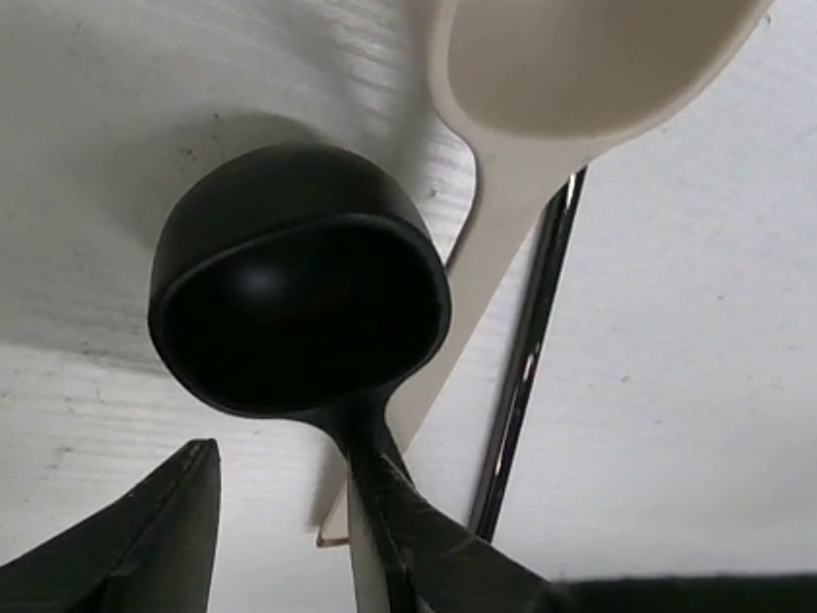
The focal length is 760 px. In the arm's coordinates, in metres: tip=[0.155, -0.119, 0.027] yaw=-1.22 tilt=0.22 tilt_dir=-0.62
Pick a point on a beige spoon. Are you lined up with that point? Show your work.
Beige spoon: at (575, 20)
Going straight down, the gripper lands at: (261, 387)
Gap right in the picture ≈ 0.046 m
Gap up in the picture ≈ 0.078 m
Picture right, in the arm's axes = (cos(yaw), sin(yaw)) = (cos(-1.22), sin(-1.22)) = (0.344, -0.939)
Picture up, in the arm's axes = (-sin(yaw), cos(yaw)) = (0.939, 0.344)
Move = gap right · picture right + gap up · picture up = 0.046 · (0.344, -0.939) + 0.078 · (0.939, 0.344) = (0.089, -0.016) m
Goal = tip + move = (0.155, -0.119) + (0.089, -0.016) = (0.244, -0.135) m
Distance to move = √(0.089² + (-0.016)²) = 0.090 m
Lined up (within 0.02 m)? 0.090 ≥ 0.02, so no
